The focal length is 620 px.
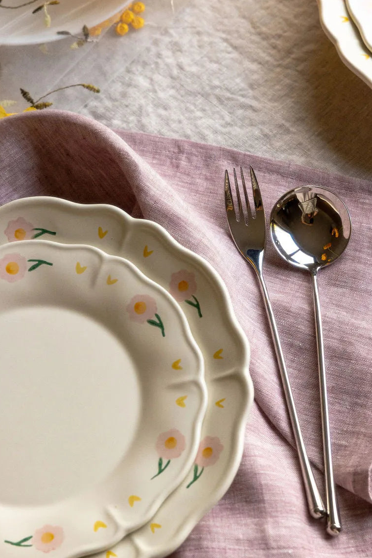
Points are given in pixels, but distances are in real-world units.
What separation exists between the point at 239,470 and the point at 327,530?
87 millimetres

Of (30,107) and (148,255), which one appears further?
(30,107)

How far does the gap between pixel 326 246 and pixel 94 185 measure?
0.78 ft

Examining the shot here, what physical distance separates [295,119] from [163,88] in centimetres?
16

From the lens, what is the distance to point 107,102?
710 millimetres

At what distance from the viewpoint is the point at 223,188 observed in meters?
0.65

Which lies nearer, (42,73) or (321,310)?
(321,310)

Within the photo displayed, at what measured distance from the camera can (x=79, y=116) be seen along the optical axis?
0.59 m

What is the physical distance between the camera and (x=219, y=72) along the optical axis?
0.73 metres

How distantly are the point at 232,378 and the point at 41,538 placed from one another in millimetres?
178

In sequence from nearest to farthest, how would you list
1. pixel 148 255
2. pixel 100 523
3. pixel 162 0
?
pixel 100 523, pixel 148 255, pixel 162 0

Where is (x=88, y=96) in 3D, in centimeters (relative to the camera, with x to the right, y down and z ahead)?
(-11, -21, 71)

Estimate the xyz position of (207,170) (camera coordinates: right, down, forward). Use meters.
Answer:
(0.02, -0.12, 0.66)

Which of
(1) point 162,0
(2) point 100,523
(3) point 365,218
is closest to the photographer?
(2) point 100,523

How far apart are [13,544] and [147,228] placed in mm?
256

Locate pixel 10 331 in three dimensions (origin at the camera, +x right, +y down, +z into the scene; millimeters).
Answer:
(-145, 43, 510)

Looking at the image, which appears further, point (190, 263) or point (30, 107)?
point (30, 107)

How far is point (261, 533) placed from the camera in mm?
496

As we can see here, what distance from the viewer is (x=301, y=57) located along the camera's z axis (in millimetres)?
739

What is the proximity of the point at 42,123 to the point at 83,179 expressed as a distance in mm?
66

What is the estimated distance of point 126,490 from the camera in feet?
1.48

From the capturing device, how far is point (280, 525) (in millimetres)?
498

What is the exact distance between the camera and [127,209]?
61 centimetres
